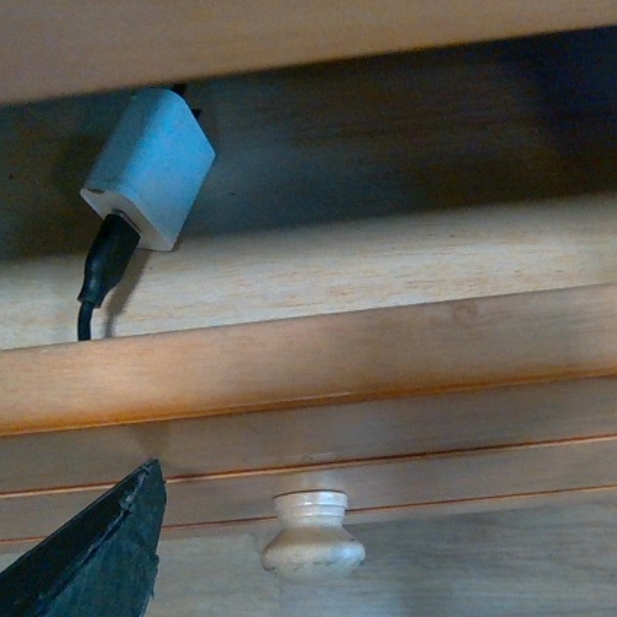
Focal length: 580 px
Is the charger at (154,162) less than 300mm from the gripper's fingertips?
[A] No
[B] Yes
B
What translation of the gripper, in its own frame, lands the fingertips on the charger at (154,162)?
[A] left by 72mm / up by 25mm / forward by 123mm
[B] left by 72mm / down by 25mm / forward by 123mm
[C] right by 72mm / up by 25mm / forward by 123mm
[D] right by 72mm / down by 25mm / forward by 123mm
A
